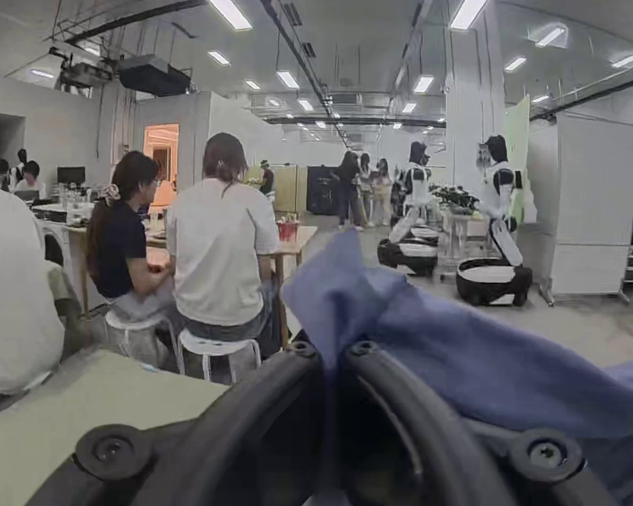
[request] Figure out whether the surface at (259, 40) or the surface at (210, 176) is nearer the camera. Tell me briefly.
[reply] The surface at (210, 176) is nearer.
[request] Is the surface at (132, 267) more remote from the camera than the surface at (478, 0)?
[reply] no
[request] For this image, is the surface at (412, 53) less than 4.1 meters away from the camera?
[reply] no
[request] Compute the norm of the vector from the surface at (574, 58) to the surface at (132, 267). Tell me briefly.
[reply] 8.84 meters
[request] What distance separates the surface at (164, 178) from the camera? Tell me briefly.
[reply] The depth is 6.44 meters.
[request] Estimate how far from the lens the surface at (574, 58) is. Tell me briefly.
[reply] The camera is 4.41 meters from the surface at (574, 58).
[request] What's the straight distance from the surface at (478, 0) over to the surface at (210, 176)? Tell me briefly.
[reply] They're about 3.83 meters apart.
